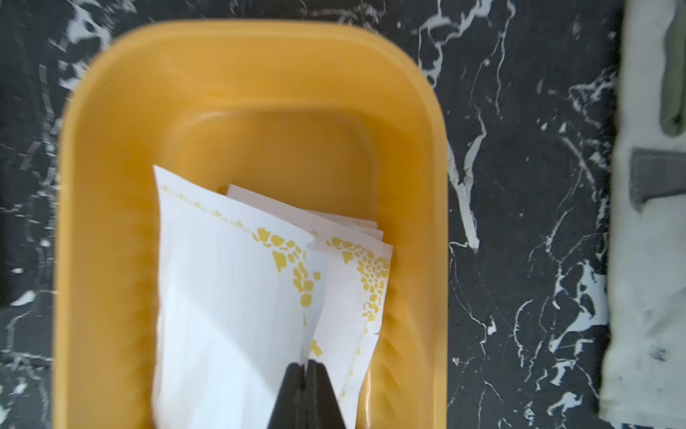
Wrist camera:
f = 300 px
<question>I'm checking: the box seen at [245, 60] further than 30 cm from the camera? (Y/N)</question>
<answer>N.</answer>
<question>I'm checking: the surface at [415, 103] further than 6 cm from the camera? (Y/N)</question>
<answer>Y.</answer>
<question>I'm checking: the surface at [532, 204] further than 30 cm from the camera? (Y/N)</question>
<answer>N.</answer>
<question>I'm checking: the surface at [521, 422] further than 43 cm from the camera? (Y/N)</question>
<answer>N.</answer>
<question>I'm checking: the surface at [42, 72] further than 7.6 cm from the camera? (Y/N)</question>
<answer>Y.</answer>
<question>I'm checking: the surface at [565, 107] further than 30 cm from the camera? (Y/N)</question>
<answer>N.</answer>
